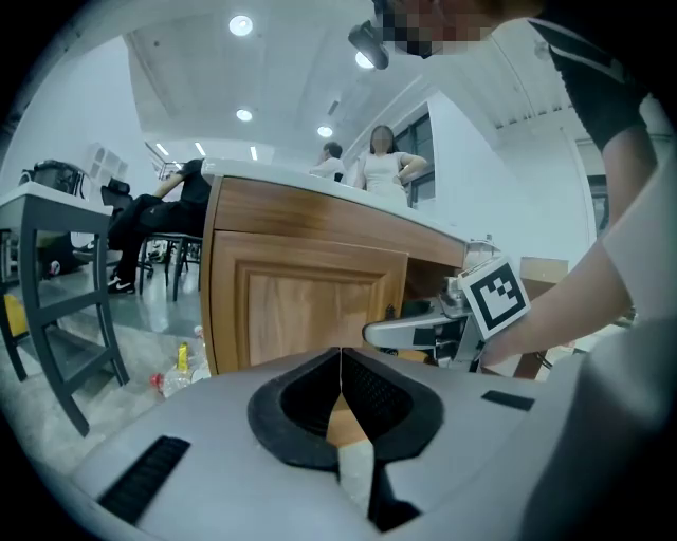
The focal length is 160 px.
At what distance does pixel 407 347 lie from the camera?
0.15m

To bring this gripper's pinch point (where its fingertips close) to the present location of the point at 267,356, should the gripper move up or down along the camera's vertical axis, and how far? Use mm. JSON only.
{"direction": "down", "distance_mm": 79}

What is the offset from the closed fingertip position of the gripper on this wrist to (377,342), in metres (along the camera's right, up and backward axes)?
(0.032, -0.025, -0.053)

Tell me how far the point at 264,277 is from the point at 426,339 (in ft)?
0.70

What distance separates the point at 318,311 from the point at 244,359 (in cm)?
13.8

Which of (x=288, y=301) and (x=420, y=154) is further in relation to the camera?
(x=420, y=154)

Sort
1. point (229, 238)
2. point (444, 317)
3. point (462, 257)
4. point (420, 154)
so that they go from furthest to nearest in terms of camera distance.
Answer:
point (420, 154)
point (462, 257)
point (229, 238)
point (444, 317)

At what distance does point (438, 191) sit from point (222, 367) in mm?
3369

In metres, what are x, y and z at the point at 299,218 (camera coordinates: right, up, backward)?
(-0.056, 0.074, -0.213)

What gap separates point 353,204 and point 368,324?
0.592 feet

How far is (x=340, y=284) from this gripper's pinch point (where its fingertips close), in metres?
0.15

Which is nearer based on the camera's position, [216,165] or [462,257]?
[216,165]

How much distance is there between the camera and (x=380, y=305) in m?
0.27

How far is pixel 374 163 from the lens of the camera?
1070 millimetres

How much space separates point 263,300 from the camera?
21.3cm

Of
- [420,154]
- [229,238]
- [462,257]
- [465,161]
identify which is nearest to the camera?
[229,238]

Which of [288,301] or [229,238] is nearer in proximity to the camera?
[229,238]

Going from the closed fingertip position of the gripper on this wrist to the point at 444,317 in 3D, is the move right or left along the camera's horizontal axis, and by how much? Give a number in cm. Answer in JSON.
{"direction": "right", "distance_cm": 10.1}

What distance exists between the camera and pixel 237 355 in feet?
0.64

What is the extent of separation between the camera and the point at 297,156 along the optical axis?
5216 mm

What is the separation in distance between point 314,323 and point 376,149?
1.42m

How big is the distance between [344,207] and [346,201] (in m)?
0.01

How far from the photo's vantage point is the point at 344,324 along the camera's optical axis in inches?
10.33

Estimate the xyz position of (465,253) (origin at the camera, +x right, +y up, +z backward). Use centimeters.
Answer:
(36.0, 5.2, -38.7)

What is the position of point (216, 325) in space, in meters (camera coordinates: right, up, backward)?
(-0.169, -0.075, -0.180)

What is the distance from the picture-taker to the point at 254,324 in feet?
0.68

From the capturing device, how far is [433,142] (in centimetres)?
239.8
